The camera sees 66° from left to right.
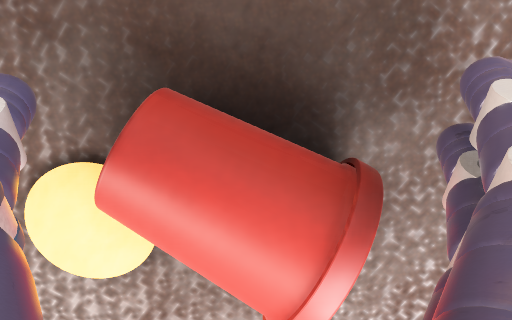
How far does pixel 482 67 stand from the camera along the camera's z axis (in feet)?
0.372

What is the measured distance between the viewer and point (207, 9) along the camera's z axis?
148mm

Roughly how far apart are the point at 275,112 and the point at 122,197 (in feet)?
0.233

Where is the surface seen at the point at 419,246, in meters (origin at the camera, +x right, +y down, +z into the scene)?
(0.076, 0.040, 0.185)

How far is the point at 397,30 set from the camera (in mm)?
152

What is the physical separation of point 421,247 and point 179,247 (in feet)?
0.394

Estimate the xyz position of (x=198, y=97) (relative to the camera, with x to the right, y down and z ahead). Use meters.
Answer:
(-0.023, -0.025, 0.158)

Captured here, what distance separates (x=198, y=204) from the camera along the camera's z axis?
11.5cm

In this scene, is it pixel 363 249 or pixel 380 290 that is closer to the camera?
pixel 363 249

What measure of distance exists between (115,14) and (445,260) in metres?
0.180

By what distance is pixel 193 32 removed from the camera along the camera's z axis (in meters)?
0.150

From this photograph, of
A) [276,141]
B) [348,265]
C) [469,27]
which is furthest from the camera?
[469,27]

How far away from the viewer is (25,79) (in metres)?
0.154

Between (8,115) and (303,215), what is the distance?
3.35 inches

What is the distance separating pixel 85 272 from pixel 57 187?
42mm

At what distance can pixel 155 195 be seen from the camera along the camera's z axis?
11.6cm

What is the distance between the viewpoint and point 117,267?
0.582 feet

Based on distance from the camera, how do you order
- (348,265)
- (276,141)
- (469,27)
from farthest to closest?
1. (469,27)
2. (276,141)
3. (348,265)

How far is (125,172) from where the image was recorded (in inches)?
4.58

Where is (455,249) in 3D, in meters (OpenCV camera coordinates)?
(0.048, 0.021, 0.095)

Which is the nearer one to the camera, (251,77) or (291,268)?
(291,268)

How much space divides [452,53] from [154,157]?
122 millimetres

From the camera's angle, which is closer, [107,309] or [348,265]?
[348,265]
